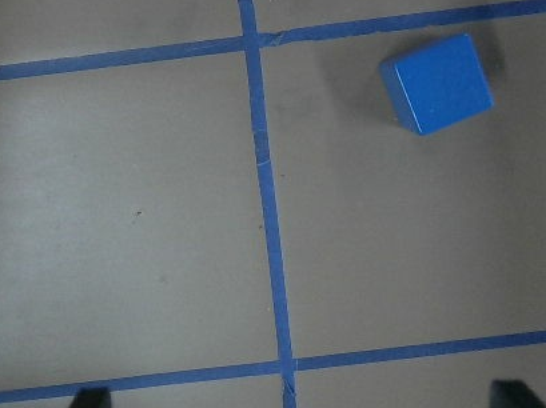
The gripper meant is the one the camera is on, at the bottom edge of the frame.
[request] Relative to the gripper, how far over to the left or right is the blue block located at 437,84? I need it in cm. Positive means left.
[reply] -10.1
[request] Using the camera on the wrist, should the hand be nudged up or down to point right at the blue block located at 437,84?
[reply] up
